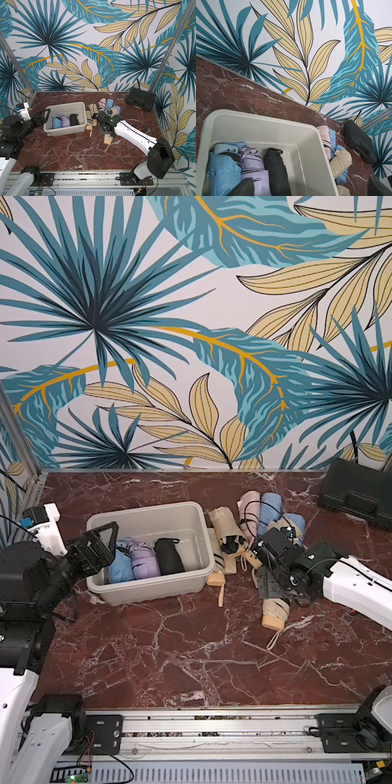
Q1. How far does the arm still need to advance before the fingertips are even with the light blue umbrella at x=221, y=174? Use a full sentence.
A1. Depth-wise, along the approach, the light blue umbrella at x=221, y=174 lies in front of the fingers by 4.5 inches.

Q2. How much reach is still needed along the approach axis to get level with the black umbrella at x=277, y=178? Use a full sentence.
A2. In the pointing direction, the distance still to close between the jaws and the black umbrella at x=277, y=178 is 6.6 inches.

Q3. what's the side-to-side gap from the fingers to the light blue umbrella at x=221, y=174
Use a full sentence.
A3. Seen from the wrist camera, the light blue umbrella at x=221, y=174 is offset from the fingertips by 7.2 inches to the left.

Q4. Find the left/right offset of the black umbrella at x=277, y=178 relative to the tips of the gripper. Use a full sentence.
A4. The horizontal offset in the image from the tool tip to the black umbrella at x=277, y=178 is 3.4 inches to the left.

